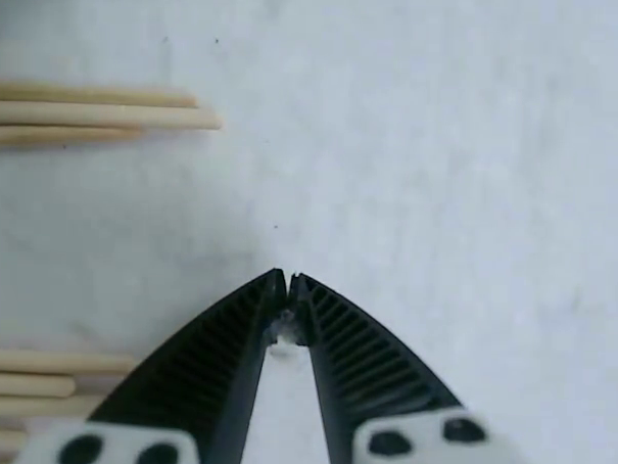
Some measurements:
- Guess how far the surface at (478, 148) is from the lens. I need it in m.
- 0.186 metres
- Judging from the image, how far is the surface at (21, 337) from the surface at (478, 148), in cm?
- 17.9 centimetres
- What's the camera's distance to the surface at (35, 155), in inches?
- 6.2 inches
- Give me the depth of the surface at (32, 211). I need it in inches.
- 6.1 inches
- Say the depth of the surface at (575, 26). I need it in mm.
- 195 millimetres
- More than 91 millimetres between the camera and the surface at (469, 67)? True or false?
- True
